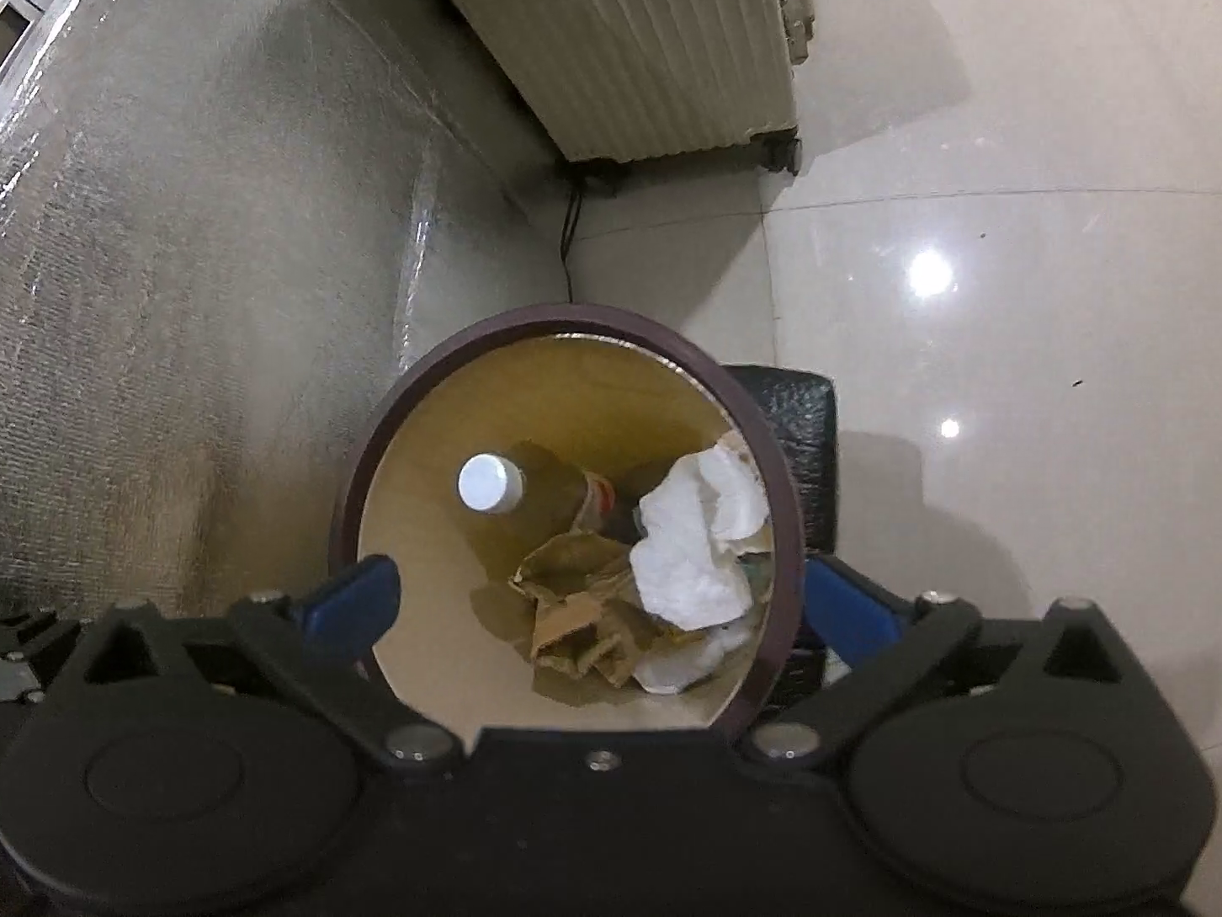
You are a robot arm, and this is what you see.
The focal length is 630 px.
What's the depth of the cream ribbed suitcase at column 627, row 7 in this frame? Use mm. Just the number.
578
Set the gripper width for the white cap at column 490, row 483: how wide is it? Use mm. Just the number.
38
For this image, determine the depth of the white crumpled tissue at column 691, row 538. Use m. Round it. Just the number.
0.37
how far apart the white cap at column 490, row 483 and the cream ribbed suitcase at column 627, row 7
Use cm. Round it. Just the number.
54
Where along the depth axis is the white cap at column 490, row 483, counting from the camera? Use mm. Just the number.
331
